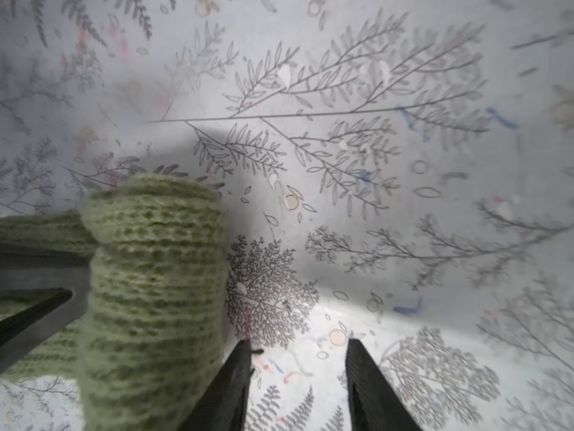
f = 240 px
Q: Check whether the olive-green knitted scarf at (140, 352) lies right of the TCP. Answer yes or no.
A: no
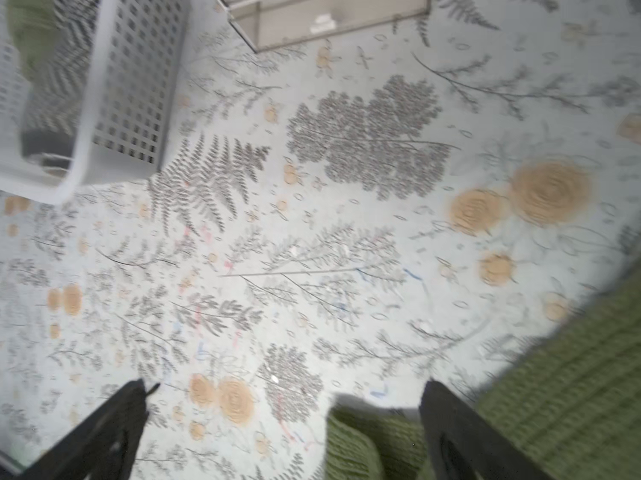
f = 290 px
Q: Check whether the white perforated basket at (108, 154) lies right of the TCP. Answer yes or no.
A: no
